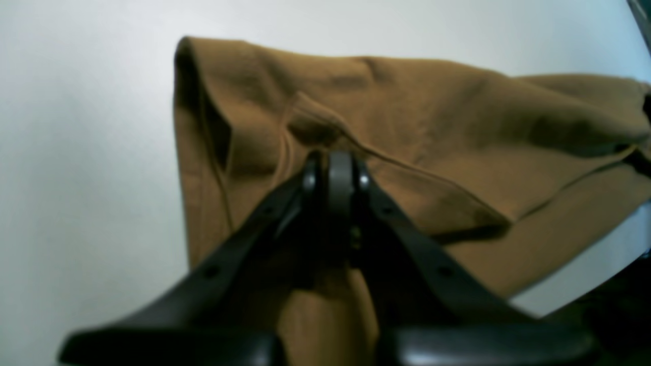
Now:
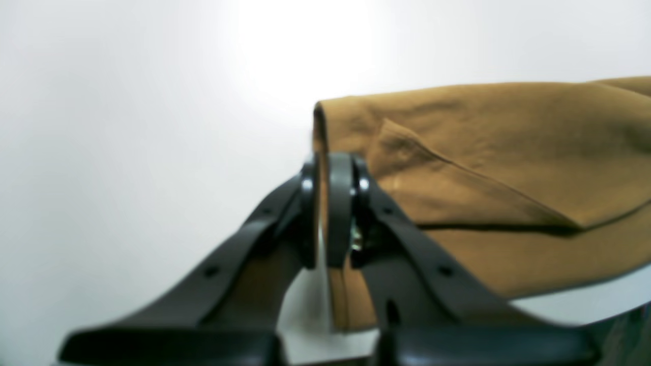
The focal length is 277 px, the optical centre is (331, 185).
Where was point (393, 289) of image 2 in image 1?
on the gripper
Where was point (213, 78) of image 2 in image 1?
out of view
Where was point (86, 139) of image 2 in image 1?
out of view
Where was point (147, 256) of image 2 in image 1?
out of view
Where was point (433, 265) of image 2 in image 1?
on the gripper
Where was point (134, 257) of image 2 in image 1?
out of view
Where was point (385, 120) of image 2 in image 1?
moved
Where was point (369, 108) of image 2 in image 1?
moved
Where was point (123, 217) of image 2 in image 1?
out of view
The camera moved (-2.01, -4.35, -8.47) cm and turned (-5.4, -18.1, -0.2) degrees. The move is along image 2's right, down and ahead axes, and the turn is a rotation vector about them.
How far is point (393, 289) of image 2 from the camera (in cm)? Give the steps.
Match in image 1: it moves with the camera, so can't triangulate
Depth ≈ 7.7 cm
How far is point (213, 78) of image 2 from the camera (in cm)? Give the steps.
Match in image 1: out of view, so can't triangulate
Depth ≈ 17.1 cm
